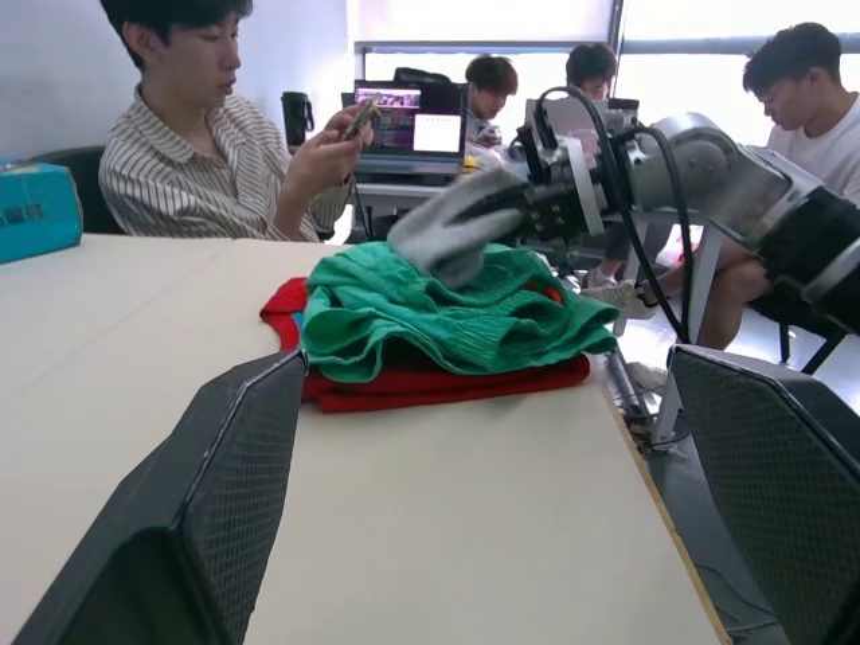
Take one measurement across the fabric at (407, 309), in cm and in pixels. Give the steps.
Physical size ≈ 20.4 cm
Endpoints: (305, 316), (588, 298)
Size in the image = √((588 - 305)² + (316 - 298)²) = 284 px
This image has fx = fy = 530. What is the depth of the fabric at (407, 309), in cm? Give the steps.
Distance from the camera = focal length × physical size / size in the image = 530 × 20.4 / 284 = 38.1 cm
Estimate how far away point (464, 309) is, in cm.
37.9
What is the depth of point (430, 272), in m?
0.410
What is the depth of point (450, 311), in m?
0.377
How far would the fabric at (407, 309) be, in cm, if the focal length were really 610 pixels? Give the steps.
Distance from the camera = focal length × physical size / size in the image = 610 × 20.4 / 284 = 43.8 cm
